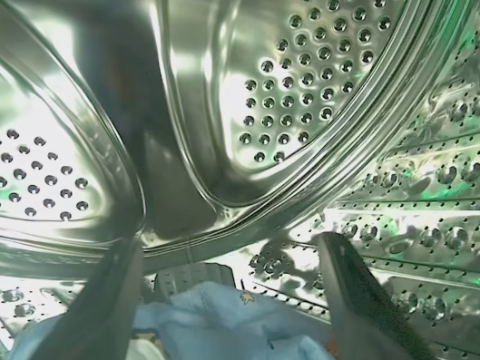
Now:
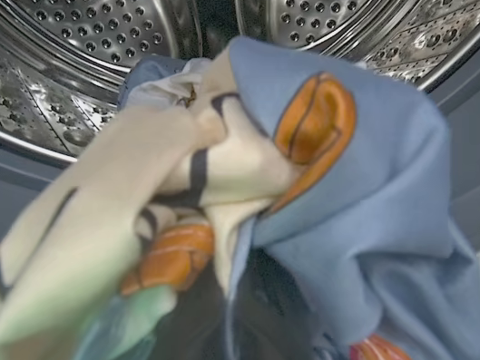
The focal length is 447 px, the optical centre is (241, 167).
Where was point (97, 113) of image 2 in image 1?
[13, 300]
